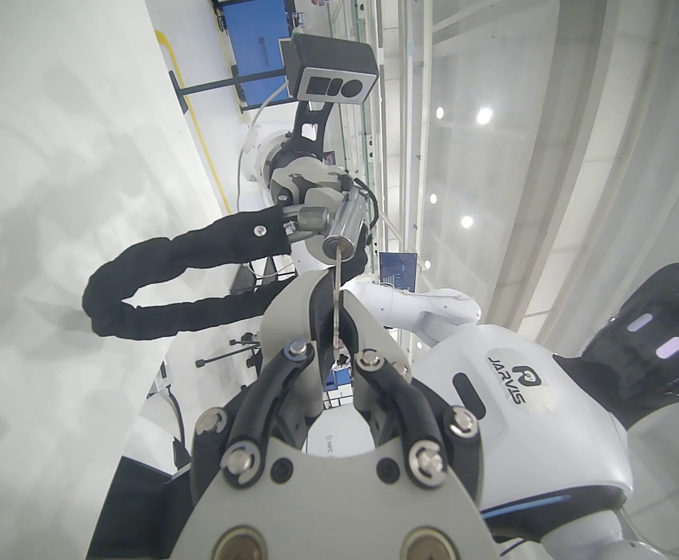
**Identify the one closer to the camera: point (143, 178) or point (93, 390).**
Point (93, 390).

**Identify the one closer to the camera: point (220, 134) or point (514, 378).**
Point (514, 378).

**Identify the one closer to the camera: point (376, 491) or point (586, 403).**
Point (376, 491).

**Under 3 meters from the camera, point (419, 99)? Answer yes or no.**
No.

**I'm wondering how far point (93, 390) is from point (220, 134).**
3.362 meters.

**Kindly provide the distance between point (586, 403) and point (419, 99).**
5.519 meters.

**Find the distance between point (376, 491) and point (143, 178).**
0.453 meters.

